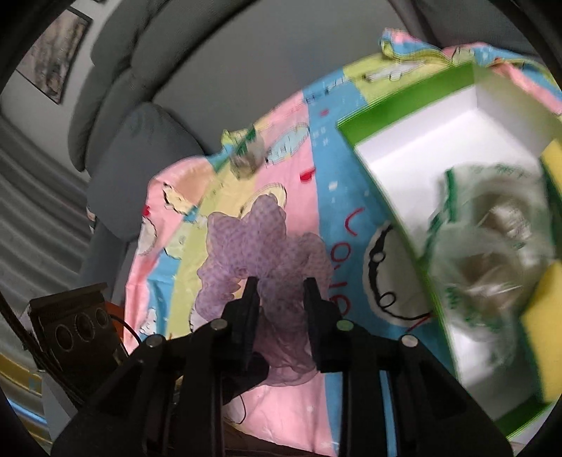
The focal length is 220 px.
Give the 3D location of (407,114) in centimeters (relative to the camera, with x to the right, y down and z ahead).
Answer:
(13.2, -12.1, 17.6)

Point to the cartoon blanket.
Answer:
[337,267]

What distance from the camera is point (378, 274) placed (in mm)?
173

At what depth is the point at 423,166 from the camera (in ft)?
0.61

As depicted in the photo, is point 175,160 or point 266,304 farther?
point 175,160

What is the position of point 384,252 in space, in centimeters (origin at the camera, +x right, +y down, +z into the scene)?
(9.2, 2.1, 17.8)

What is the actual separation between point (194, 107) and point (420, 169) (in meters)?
0.65

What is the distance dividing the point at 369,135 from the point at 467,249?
0.15 meters

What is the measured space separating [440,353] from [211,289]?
0.17 m

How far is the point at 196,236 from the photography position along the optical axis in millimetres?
458

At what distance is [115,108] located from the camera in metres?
0.51

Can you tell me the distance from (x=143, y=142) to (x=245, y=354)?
25.10 inches

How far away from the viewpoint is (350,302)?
0.18m

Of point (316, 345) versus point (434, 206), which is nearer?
point (316, 345)

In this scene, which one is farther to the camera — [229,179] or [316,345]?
[229,179]

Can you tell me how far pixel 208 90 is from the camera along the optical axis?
0.52 metres

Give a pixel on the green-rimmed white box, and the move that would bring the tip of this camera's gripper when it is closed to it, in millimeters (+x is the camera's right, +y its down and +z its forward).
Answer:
(422,169), offset (145, -99, 56)

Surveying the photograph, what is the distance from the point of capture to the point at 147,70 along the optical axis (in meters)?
0.43

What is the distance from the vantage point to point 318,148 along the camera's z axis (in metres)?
0.32
